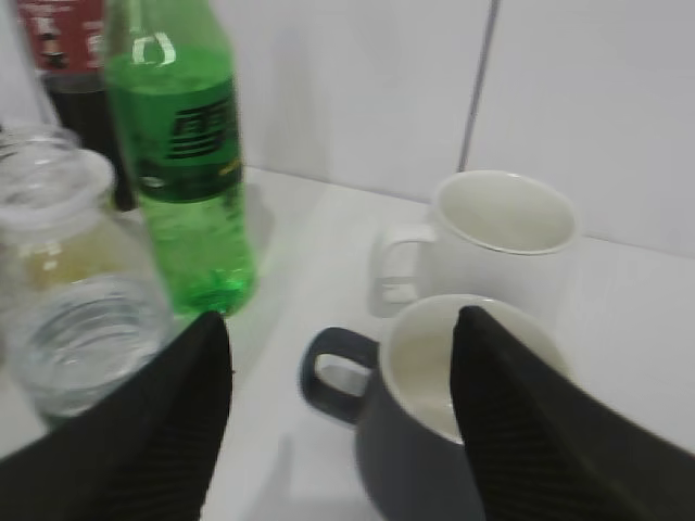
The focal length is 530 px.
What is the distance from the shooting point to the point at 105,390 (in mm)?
186

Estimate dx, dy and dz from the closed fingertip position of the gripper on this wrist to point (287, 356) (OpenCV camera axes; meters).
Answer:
(-0.035, 0.041, 0.184)

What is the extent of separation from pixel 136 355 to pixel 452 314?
134 mm

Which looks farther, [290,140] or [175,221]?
[290,140]

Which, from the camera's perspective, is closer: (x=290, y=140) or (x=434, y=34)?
(x=434, y=34)

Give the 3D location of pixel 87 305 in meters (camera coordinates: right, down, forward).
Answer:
(-0.086, 0.021, 0.177)

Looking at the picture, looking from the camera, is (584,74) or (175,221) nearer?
(175,221)

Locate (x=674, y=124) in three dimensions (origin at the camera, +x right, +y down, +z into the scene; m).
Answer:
(0.215, -0.077, 0.356)

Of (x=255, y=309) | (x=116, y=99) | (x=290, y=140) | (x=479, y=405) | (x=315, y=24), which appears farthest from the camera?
(x=290, y=140)

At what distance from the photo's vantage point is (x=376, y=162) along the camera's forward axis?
441 mm

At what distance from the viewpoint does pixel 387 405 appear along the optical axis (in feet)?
0.67

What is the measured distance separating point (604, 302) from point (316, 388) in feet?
0.69

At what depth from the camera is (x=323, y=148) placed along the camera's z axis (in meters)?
0.45

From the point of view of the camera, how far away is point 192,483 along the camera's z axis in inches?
3.77

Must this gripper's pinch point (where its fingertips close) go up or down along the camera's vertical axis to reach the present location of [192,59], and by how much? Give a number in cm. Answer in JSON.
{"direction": "up", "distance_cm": 10.5}

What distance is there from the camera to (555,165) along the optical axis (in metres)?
0.40

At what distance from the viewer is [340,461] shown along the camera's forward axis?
0.26m

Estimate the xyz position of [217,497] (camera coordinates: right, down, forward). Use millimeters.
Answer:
(-60, 116, 242)

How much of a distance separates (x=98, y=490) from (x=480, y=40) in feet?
1.19

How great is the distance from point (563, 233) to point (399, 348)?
0.391 ft

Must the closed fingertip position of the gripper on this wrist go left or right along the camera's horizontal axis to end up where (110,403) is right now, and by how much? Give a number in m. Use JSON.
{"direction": "left", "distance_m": 0.036}

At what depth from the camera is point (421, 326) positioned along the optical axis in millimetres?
241

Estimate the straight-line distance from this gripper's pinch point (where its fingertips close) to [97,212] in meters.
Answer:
0.10

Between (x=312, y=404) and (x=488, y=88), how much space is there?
251mm

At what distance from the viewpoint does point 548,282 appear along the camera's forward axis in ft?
0.92

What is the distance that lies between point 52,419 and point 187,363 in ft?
0.42

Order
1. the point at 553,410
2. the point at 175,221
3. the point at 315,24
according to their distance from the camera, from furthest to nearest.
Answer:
the point at 315,24, the point at 175,221, the point at 553,410
